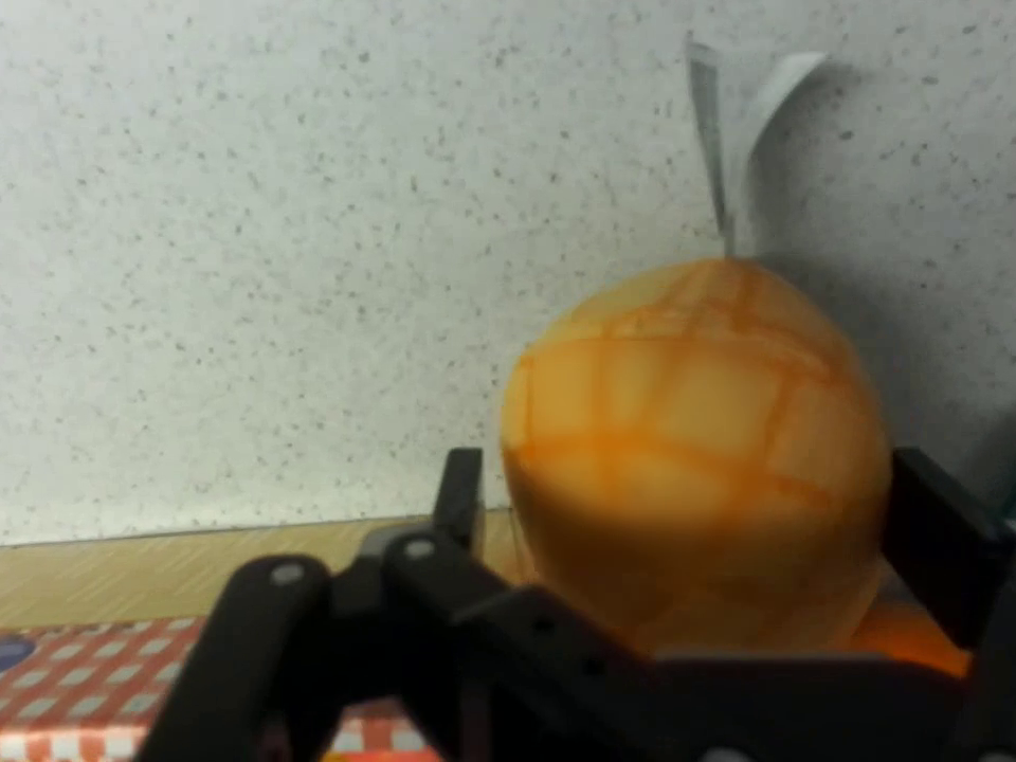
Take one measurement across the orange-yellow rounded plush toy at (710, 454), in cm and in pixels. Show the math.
Physical span ≈ 7.0 cm
Edges: (504, 459), (888, 451)
Span in the image = √((888 - 504)² + (459 - 451)²) = 384 px
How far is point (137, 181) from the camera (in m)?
0.198
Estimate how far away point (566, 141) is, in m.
0.182
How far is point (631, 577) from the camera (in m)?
0.133
